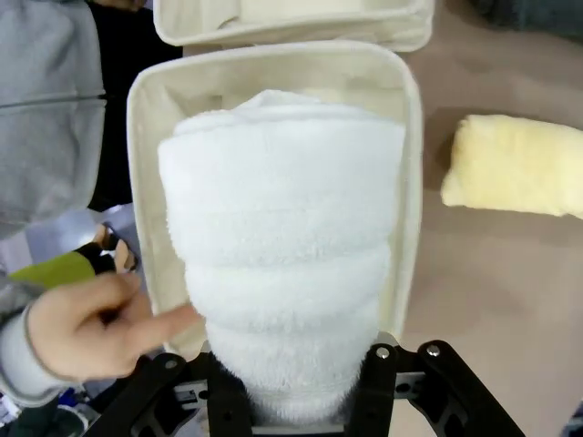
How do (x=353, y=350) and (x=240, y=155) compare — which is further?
(x=353, y=350)

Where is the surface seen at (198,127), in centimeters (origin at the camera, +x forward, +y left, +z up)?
(7.9, 2.3, 2.4)

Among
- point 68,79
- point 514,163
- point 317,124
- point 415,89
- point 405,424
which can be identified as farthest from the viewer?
point 405,424

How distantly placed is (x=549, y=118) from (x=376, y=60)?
206 mm

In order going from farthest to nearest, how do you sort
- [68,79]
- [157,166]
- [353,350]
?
1. [68,79]
2. [157,166]
3. [353,350]

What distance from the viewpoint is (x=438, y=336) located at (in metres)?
0.345

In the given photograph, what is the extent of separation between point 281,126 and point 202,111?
27.4 centimetres

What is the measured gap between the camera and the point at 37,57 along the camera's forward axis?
0.940 feet

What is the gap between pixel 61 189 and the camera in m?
0.408

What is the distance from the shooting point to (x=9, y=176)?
316mm

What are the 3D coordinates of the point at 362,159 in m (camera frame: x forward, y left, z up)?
(0.081, -0.018, 0.016)

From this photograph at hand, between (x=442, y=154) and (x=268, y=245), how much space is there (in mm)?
269

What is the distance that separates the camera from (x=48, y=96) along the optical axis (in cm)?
32.8

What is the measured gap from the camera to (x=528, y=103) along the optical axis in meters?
0.243

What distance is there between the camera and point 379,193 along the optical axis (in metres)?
0.088

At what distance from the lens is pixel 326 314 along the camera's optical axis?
8.8 centimetres

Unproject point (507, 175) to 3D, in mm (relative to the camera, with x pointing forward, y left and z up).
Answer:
(217, -169, 38)

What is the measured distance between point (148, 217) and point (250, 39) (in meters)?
0.176

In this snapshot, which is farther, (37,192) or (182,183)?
(37,192)

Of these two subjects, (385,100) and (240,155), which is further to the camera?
(385,100)

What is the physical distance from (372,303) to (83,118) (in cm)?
47.3

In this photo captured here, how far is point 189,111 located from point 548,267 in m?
0.407

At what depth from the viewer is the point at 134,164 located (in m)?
0.256
